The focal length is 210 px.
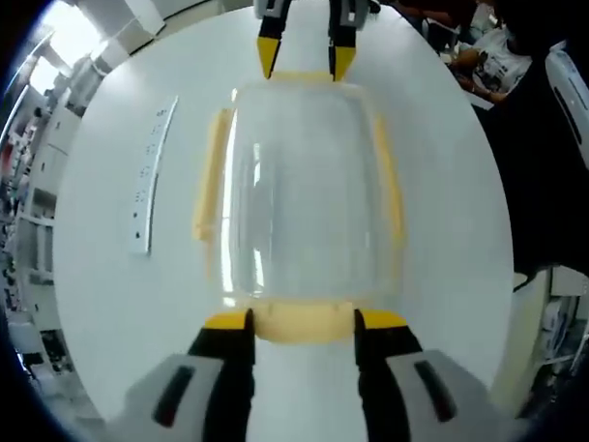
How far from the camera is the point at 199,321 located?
220mm

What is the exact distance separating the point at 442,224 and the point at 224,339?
0.263m

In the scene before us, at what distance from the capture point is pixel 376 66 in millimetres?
266

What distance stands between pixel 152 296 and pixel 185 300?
66 millimetres

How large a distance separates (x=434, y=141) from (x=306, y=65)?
0.245 metres

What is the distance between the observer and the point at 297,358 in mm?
202

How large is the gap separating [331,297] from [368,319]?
106 mm

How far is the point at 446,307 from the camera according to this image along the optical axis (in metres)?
0.192

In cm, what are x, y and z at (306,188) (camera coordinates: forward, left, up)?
(22.6, -1.3, 3.7)

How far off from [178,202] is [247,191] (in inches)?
4.31

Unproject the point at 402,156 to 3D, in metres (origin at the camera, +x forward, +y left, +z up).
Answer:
(0.232, -0.142, 0.085)

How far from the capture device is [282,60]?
0.927 ft

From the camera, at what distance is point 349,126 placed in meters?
0.245

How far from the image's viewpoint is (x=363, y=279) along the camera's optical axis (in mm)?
212

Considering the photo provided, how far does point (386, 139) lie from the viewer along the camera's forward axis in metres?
0.238

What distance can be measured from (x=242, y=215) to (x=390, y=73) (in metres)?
0.340

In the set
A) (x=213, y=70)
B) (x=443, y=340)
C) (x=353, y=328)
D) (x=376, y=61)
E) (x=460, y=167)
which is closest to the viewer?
(x=353, y=328)

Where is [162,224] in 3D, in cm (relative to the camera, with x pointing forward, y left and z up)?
(24.7, 18.7, -0.7)

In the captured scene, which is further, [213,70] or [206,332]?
[213,70]

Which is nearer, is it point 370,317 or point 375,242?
point 370,317

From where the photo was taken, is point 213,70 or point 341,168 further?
point 213,70

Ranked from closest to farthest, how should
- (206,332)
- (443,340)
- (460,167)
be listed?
(206,332)
(443,340)
(460,167)

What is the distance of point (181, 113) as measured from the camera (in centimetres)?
28.2
